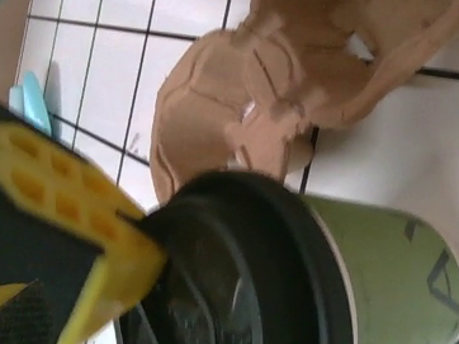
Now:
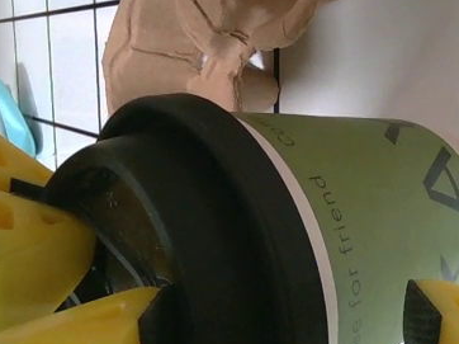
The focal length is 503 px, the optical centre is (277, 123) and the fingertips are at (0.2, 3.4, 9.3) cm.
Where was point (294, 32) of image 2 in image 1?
[352, 120]
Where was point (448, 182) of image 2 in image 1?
[444, 281]
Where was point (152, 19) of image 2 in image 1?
[215, 68]
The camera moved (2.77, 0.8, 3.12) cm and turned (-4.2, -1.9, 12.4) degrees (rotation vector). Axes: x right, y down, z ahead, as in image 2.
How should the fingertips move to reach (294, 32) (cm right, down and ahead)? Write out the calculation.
Match in image 1: (352, 120)
Lens distortion: small
With the camera's turn undone = (352, 120) rotated by (4.2, 1.9, -12.4) degrees = (363, 65)
Shift in x = 363 - 294 = 69 px
Pixels from centre = 363 - 277 = 86 px
Depth = (focal length * move right - pixels from centre * move ahead) / shift = (503 * 2.77 - 86 * 3.12) / 69 = (1393.31 - 268.32) / 69 = 1124.99 / 69 = 16.3 cm
Right of the camera = (x - centre x) * depth / focal length = (294 - 277) * 16.3 / 503 = 0.6 cm
Down from the camera = (y - centre y) * depth / focal length = (32 - 123) * 16.3 / 503 = -2.9 cm
Offset = (right, down, depth) - fingertips = (0.6, -2.9, 16.3) - (0.2, 3.4, 9.3) = (0.4, -6.3, 7.0) cm
Between the fingers? no
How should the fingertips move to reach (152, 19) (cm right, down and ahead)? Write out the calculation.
Match in image 1: (215, 68)
Lens distortion: small
With the camera's turn undone = (215, 68) rotated by (4.2, 1.9, -12.4) degrees = (217, 44)
Shift in x = 217 - 152 = 65 px
Pixels from centre = 217 - 277 = -60 px
Depth = (focal length * move right - pixels from centre * move ahead) / shift = (503 * 2.77 - (-60) * 3.12) / 65 = (1393.31 - (-187.2)) / 65 = 1580.51 / 65 = 24.3 cm
Right of the camera = (x - centre x) * depth / focal length = (152 - 277) * 24.3 / 503 = -6.0 cm
Down from the camera = (y - centre y) * depth / focal length = (19 - 123) * 24.3 / 503 = -5.0 cm
Offset = (right, down, depth) - fingertips = (-6.0, -5.0, 24.3) - (0.2, 3.4, 9.3) = (-6.2, -8.4, 15.0) cm
Between the fingers? no
